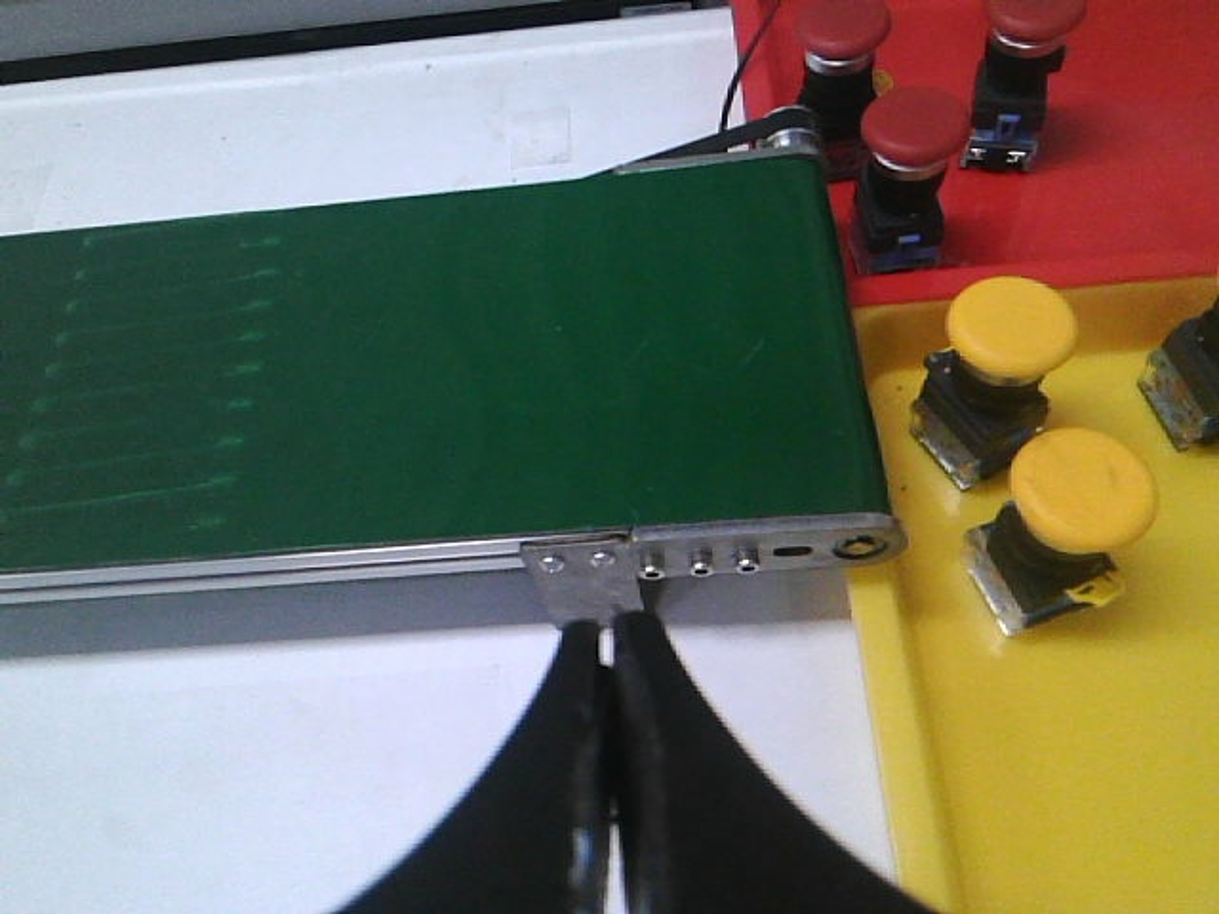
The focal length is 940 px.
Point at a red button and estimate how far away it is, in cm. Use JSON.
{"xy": [917, 128], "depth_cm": 33.7}
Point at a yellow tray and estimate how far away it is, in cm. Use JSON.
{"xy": [1052, 753], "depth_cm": 29.9}
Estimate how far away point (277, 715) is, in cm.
33.8
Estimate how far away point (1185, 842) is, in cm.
28.1
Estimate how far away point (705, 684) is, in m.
0.326
